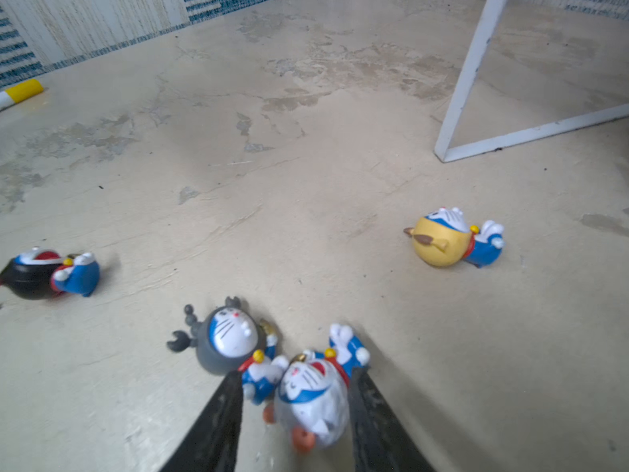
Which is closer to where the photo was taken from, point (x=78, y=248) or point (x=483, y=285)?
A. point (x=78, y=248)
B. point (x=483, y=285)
B
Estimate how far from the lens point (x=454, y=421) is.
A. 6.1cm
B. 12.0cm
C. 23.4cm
B
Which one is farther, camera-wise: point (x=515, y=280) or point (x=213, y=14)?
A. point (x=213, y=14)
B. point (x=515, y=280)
A
